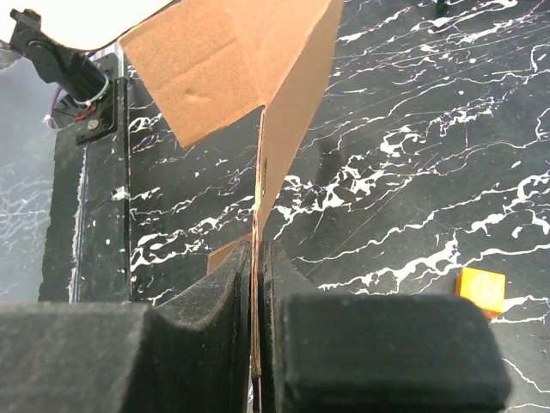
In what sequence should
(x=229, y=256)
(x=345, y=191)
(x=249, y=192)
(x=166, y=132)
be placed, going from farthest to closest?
(x=166, y=132) → (x=249, y=192) → (x=345, y=191) → (x=229, y=256)

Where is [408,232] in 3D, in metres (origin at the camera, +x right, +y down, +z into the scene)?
(0.123, 0.021, 0.312)

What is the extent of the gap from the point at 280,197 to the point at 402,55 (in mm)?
236

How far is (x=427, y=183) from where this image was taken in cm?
32.9

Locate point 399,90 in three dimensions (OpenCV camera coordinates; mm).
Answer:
(143, -138, 390)

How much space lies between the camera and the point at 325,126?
0.396 m

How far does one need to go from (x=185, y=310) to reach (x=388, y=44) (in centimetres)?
45.5

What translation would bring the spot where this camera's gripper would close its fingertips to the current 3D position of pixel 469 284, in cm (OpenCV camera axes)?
(15.4, 3.9, 10.3)

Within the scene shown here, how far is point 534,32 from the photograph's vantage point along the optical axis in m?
0.373

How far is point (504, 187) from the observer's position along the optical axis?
306 millimetres

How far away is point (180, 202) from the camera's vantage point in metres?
0.407

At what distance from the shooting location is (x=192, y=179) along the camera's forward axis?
0.418 meters

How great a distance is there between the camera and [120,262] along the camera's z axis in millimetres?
395

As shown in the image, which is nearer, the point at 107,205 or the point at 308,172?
the point at 308,172

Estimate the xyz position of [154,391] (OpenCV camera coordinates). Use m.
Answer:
(-0.014, 0.022, 0.040)

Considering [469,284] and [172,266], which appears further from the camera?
[172,266]

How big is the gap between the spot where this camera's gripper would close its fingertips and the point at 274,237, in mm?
201

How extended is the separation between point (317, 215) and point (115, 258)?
24.4cm

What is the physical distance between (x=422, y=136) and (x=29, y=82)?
28.84 inches

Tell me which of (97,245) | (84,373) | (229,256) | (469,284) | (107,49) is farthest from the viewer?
(107,49)

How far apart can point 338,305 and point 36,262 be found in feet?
1.672

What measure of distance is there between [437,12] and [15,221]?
0.644m

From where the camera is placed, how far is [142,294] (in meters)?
0.364

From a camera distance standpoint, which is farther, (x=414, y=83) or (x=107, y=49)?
(x=107, y=49)

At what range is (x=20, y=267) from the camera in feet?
1.432

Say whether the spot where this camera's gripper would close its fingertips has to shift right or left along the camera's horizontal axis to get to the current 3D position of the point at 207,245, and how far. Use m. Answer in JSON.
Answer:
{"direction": "left", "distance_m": 0.066}

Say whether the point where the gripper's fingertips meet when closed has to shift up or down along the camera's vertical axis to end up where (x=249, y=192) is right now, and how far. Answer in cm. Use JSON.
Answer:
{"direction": "up", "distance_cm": 3.6}
